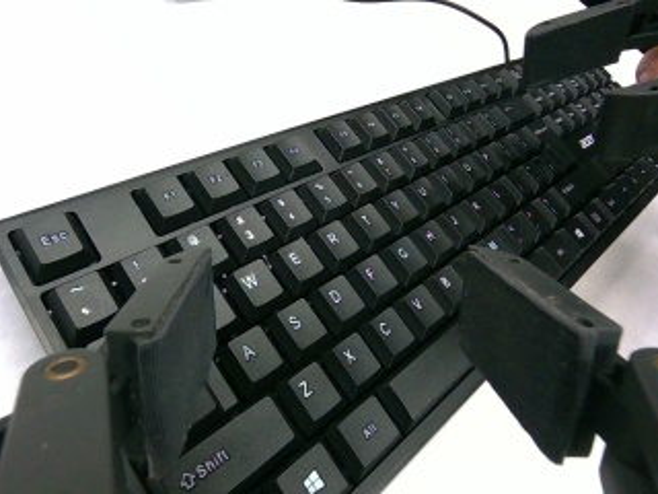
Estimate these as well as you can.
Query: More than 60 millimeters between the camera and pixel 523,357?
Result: yep
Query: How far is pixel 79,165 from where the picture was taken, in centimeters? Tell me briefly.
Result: Looking through the camera, pixel 79,165 is about 16.5 centimeters away.
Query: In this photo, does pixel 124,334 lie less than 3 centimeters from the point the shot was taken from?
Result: nope
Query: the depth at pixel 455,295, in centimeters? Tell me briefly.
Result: Measured from the camera, pixel 455,295 is 17.9 centimeters away.
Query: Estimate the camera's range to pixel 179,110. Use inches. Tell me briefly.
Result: Pixel 179,110 sits 7.8 inches from the camera.
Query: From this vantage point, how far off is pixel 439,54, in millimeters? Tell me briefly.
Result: Seen from the camera, pixel 439,54 lies at a depth of 320 millimeters.
